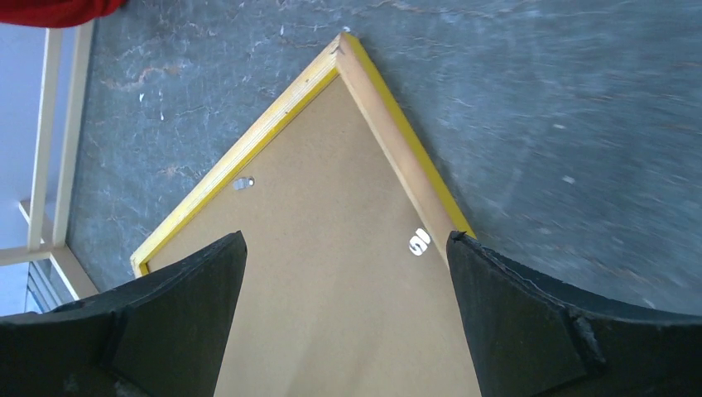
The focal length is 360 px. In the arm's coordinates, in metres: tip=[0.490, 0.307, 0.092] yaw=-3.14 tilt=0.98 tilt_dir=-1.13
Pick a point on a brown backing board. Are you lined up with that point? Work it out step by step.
Brown backing board: pixel (347, 330)
Where the gripper would land if lowered vertically: (411, 224)
Gap right in the image: about -0.052 m
Gap up in the image: about -0.078 m
Image right, in the arm's axes = (cos(yaw), sin(yaw)) = (cos(-3.14), sin(-3.14)) = (-1.000, -0.002)
Image up, in the arm's axes = (-sin(yaw), cos(yaw)) = (0.002, -1.000)
Move = gap right * image right + gap up * image up = -0.052 * (-1.000, -0.002) + (-0.078) * (0.002, -1.000) = (0.052, 0.078) m
Goal = tip + move = (0.490, 0.307) + (0.052, 0.078) = (0.542, 0.385) m
Length of the move = sqrt(0.052^2 + 0.078^2) = 0.094 m
Lined up (within 0.02 m)? 0.094 >= 0.02, so no
